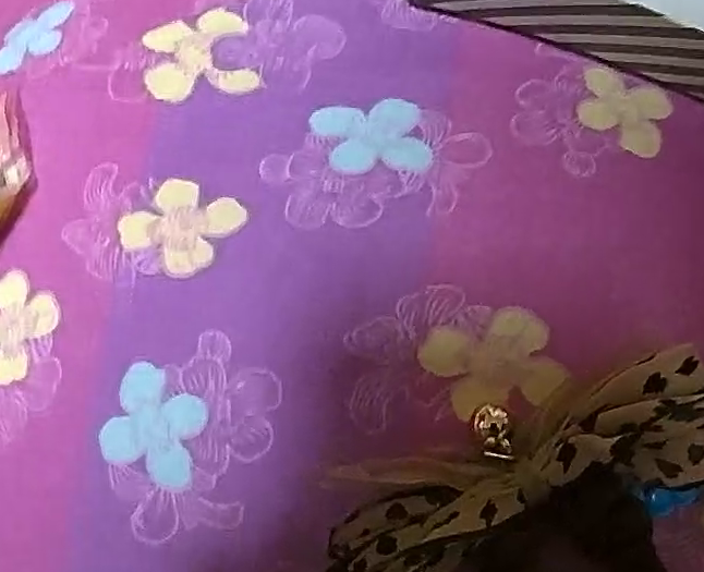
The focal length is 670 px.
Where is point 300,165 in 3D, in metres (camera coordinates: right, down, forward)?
(-0.018, -0.043, 0.234)

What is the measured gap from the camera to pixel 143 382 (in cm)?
21.3

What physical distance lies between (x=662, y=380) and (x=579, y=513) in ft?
0.145

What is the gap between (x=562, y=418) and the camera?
0.180 m

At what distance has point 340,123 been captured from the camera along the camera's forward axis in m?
0.238

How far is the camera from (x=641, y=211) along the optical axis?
21.7 cm

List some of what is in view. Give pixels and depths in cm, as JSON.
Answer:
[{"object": "leopard bow", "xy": [480, 486], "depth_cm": 17.7}]

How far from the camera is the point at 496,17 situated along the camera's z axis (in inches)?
9.49

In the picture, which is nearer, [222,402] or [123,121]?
[222,402]

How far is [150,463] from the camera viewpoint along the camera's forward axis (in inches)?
7.99

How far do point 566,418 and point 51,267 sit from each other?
0.184 metres

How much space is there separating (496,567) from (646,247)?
0.116 meters

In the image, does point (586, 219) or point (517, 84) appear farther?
point (517, 84)

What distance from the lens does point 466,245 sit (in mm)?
218

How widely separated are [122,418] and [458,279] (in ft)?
0.387

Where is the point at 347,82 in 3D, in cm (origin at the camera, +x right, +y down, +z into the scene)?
(-0.2, -7.7, 24.5)

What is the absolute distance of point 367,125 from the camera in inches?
9.33
